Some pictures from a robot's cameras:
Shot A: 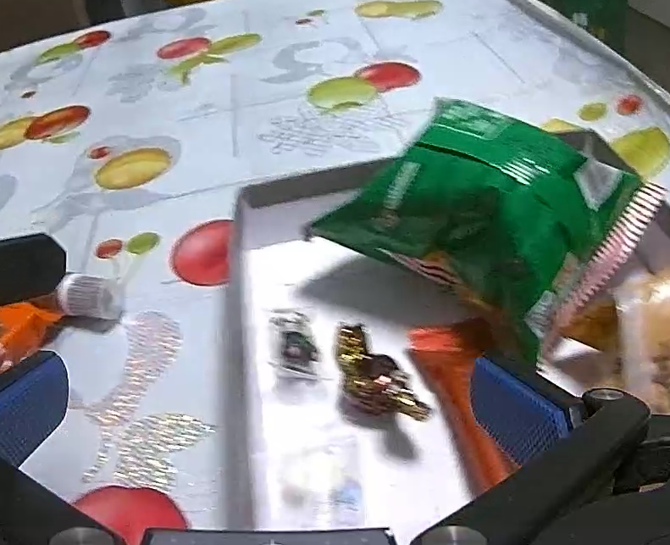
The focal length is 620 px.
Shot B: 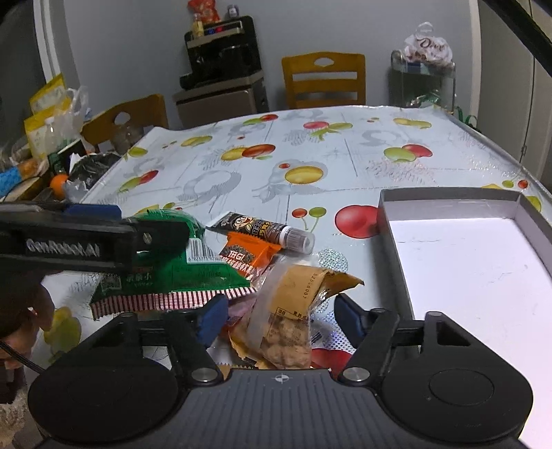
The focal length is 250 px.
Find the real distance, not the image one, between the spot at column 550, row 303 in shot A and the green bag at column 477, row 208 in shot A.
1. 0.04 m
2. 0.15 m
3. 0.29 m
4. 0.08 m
1
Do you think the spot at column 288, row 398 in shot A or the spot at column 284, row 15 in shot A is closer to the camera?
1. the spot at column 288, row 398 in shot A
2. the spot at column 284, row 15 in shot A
1
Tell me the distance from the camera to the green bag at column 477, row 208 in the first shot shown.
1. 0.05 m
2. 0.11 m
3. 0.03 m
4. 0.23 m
4
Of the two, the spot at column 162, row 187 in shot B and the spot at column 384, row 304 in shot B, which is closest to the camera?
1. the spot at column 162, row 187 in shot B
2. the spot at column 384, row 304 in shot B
2
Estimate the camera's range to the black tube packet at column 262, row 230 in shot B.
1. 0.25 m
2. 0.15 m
1
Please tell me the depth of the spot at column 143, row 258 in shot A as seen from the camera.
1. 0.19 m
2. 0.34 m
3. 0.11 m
2
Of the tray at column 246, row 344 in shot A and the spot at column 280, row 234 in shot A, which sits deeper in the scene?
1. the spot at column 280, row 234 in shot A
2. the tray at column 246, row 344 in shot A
1
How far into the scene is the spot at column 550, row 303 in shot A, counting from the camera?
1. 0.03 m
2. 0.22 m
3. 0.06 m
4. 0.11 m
2
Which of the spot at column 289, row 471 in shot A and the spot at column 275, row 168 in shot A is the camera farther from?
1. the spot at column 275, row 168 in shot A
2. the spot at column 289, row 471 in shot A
1
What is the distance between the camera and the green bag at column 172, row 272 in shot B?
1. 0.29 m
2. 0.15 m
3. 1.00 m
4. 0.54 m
2
